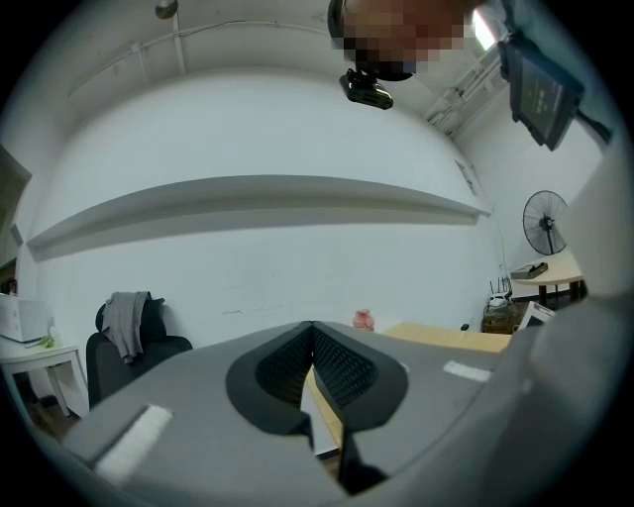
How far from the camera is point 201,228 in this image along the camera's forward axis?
0.564m

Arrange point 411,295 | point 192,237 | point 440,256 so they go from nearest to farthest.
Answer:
point 192,237
point 411,295
point 440,256

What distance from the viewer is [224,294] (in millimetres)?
536

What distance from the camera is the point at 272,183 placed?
58.7 cm

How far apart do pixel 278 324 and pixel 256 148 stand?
0.756 meters

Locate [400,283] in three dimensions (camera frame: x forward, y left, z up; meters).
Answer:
(0.793, -0.491, -0.180)

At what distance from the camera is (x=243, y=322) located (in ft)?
1.743

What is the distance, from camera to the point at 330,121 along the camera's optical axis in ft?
2.416

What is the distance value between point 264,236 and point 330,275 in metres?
0.346

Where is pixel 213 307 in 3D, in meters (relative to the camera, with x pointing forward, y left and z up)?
(0.511, 0.411, -0.220)

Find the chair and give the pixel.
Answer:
(107, 372)

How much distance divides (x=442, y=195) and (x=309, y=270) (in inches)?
45.79

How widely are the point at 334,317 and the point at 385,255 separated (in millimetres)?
447

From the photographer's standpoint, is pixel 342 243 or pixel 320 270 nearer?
pixel 320 270

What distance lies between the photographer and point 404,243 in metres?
0.873

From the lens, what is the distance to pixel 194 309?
1.588 ft

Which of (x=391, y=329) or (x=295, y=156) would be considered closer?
(x=295, y=156)

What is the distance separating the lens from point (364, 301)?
0.700 meters
